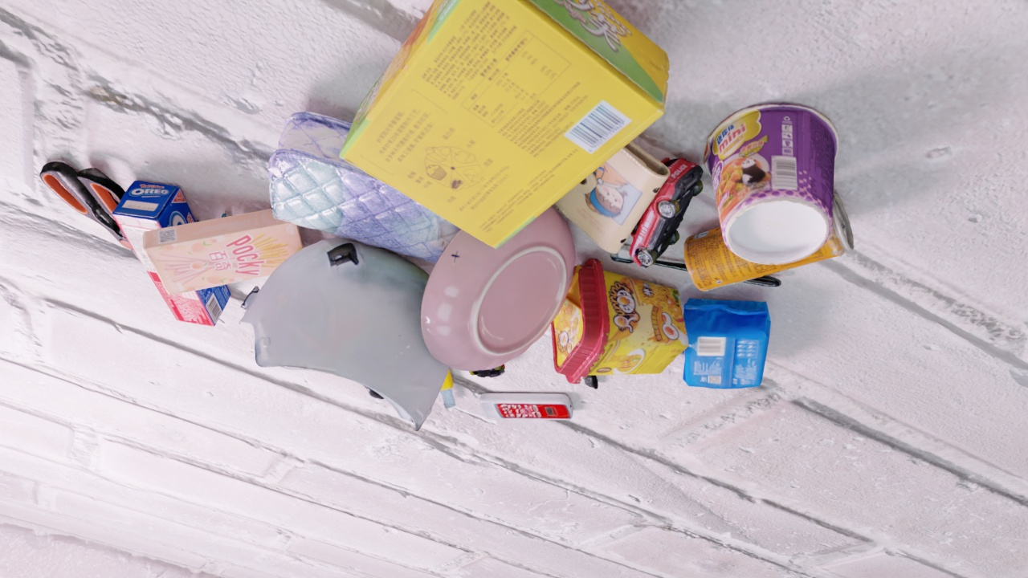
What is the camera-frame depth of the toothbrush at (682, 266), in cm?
77.5
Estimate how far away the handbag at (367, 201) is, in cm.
71.6
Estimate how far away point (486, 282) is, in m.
0.710
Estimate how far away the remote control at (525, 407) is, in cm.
108.0
